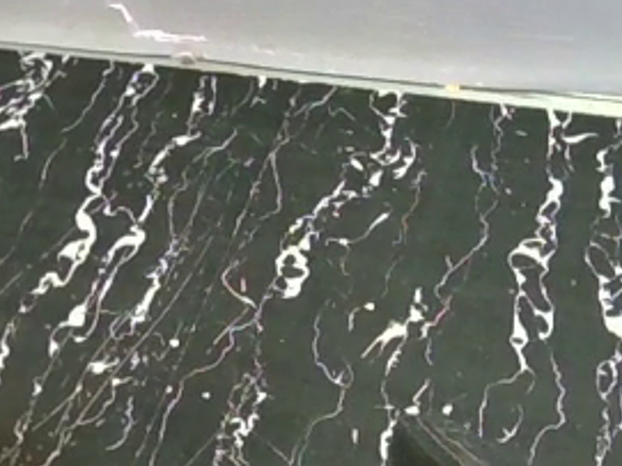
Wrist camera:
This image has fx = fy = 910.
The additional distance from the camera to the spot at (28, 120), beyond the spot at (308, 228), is 101 millimeters.
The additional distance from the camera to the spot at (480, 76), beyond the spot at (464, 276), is 99 millimeters.
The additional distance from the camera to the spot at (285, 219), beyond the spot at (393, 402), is 96 millimeters.
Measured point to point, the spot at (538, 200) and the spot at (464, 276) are 79 millimeters apart.
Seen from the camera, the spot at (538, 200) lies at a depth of 658 millimeters.
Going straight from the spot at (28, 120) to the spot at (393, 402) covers 407 millimeters.
